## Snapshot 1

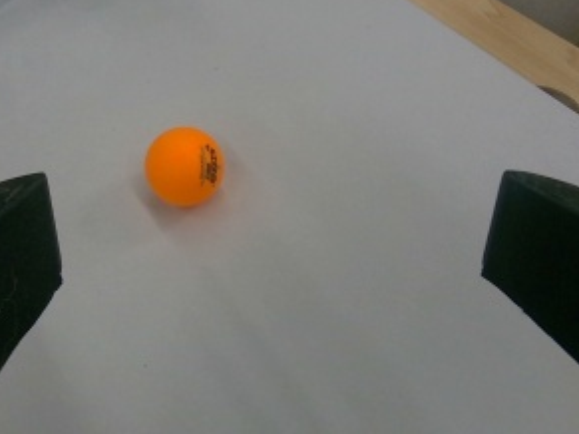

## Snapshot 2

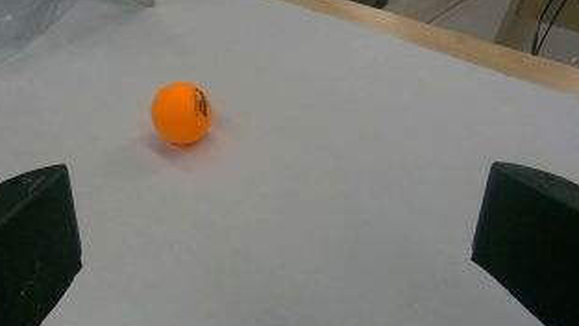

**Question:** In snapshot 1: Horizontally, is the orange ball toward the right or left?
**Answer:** left

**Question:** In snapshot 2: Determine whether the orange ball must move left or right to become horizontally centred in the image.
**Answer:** right

